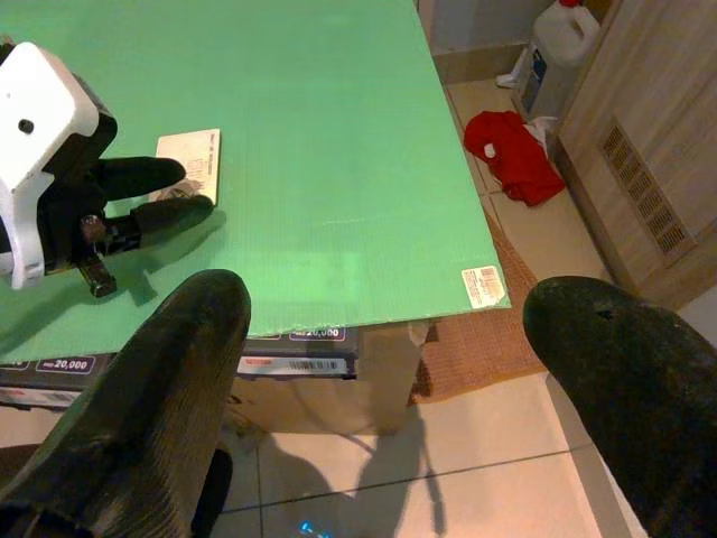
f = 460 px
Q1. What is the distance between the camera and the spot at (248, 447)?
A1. 79.2 cm

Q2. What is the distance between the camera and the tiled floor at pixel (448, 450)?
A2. 78.7 cm

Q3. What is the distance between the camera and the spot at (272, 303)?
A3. 29.1 cm

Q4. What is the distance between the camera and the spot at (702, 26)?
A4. 59.8 cm

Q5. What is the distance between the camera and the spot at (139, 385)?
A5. 6.1 cm

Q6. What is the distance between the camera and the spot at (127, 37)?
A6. 44.4 cm

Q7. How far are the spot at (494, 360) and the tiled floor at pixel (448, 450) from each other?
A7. 18.5 cm

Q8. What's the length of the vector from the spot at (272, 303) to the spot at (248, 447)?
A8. 59.7 cm

